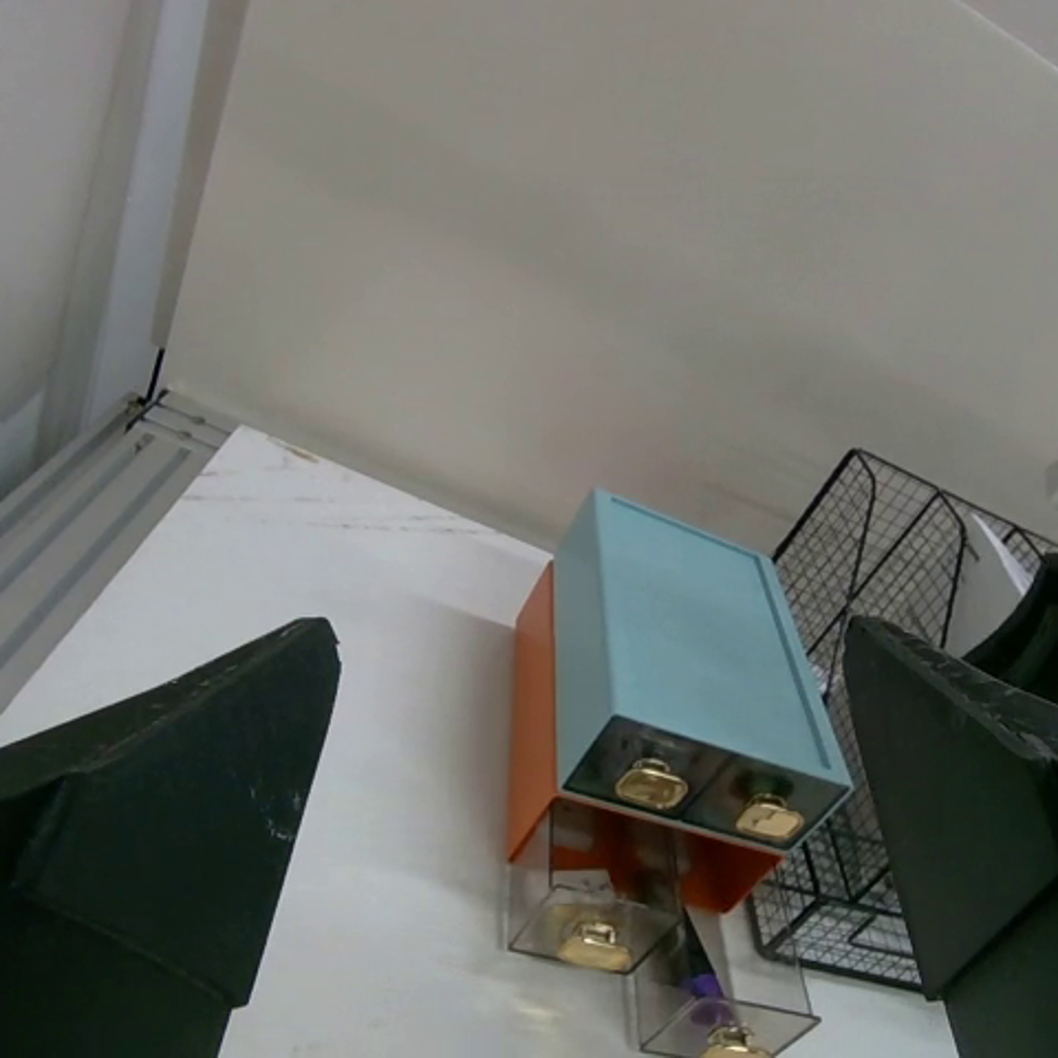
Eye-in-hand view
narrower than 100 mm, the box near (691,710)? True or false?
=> False
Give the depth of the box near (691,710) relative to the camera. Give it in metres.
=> 0.492 m
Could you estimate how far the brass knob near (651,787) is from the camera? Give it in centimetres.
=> 48.2 cm
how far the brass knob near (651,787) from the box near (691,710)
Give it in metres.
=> 0.048 m
